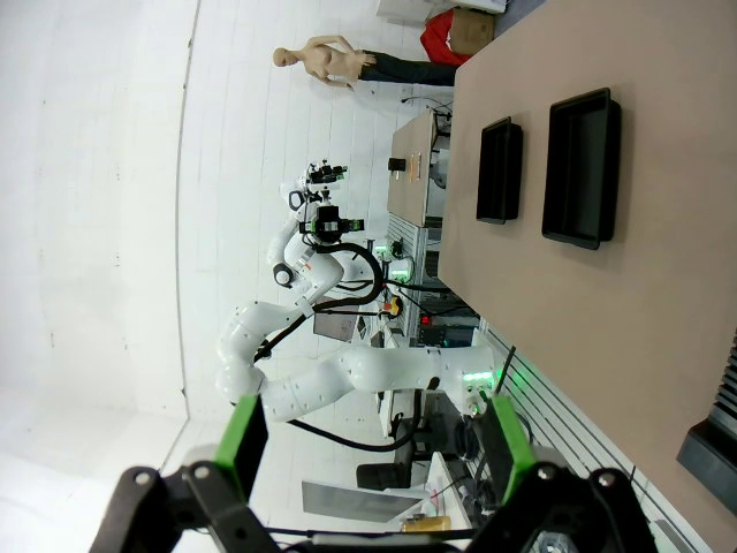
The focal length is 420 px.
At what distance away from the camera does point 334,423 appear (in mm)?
3973

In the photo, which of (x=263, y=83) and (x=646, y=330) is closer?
(x=646, y=330)

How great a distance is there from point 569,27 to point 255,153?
10.632 ft

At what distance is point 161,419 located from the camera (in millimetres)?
3654

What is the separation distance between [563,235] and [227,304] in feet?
11.366

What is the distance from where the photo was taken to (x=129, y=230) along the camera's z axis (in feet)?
10.640

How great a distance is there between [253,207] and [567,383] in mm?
3313

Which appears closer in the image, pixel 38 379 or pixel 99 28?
pixel 99 28

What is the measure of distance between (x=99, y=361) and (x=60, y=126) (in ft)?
7.623

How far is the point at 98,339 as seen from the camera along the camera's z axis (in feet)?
11.160

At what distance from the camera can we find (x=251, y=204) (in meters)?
3.442

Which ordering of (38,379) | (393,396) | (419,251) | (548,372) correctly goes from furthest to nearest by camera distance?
(38,379) → (393,396) → (419,251) → (548,372)

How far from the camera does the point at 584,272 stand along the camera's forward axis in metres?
0.481

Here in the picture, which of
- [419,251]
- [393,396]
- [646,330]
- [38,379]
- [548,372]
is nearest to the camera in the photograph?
[646,330]

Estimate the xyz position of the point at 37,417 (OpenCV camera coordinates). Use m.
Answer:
(-3.308, 1.303, 3.000)

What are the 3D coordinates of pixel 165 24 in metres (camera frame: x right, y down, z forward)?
(-1.828, -2.347, 2.842)

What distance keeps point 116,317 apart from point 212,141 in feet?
6.129

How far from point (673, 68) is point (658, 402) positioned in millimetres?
340

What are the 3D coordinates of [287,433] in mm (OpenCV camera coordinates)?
(-805, 1441, 3822)

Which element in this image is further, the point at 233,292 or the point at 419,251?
the point at 233,292

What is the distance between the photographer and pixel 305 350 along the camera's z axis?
376.3cm

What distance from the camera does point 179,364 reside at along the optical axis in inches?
142.38

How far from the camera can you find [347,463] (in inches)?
141.41
